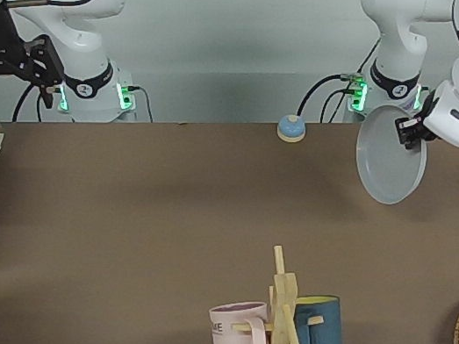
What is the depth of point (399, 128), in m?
0.892
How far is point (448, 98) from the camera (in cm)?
77.4
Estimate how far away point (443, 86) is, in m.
0.784
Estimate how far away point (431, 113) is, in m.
0.779
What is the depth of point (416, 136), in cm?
91.5
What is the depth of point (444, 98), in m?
0.775
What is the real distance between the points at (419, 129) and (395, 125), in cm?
4.0
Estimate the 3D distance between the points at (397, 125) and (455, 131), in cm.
13.3
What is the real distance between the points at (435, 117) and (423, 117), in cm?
8.3
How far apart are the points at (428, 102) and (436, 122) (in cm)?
8.2
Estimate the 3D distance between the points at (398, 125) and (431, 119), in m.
0.119
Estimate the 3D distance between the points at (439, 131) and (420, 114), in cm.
9.8
